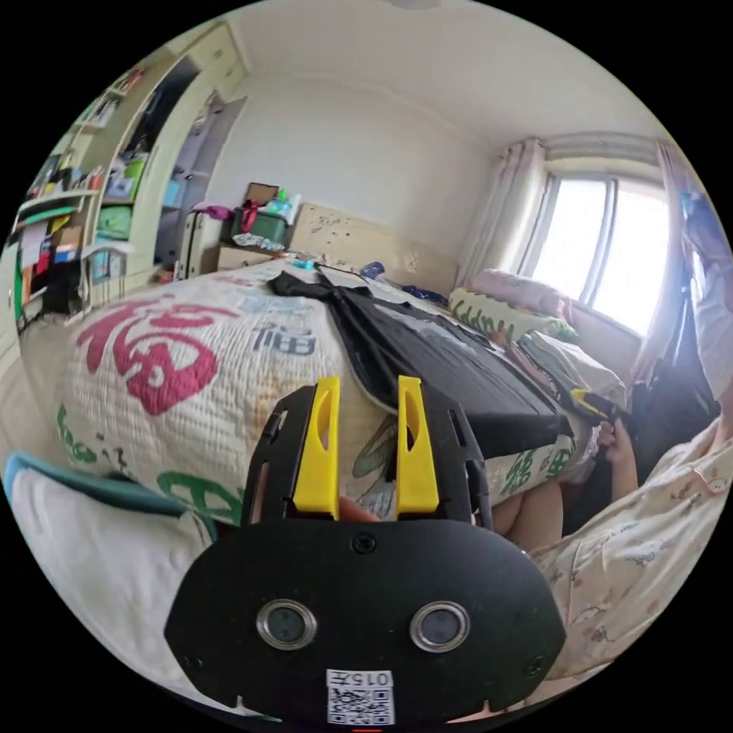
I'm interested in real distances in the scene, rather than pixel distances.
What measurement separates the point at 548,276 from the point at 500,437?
300.0cm

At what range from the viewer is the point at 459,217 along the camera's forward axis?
281.7 cm

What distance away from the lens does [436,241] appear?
298.4cm

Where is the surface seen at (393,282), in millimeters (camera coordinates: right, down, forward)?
(399, -1252, 3079)

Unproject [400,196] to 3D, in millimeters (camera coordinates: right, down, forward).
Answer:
(476, -2442, 2550)

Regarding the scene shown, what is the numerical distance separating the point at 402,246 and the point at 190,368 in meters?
3.316

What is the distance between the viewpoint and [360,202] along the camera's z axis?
2.516 meters

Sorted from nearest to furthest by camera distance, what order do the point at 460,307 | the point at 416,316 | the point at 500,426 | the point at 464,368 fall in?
the point at 500,426 → the point at 464,368 → the point at 416,316 → the point at 460,307

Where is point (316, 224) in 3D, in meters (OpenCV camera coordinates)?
(-0.673, -1.900, 2.511)

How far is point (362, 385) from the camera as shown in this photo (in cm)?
31.1

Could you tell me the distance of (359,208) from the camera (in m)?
2.560

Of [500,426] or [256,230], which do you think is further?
[256,230]

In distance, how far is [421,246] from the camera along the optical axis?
2.982 m

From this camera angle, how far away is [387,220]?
2.713m

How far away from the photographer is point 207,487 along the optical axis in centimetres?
19.7

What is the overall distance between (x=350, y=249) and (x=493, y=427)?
300.8 centimetres

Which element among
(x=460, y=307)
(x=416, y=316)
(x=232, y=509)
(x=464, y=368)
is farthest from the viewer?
(x=460, y=307)

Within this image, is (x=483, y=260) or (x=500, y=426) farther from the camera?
(x=483, y=260)

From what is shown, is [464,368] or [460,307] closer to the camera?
[464,368]

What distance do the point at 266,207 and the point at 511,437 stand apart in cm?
297.2

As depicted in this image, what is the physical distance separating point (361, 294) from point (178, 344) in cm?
82.9

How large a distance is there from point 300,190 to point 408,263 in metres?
1.885

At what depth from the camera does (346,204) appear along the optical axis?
2.492m
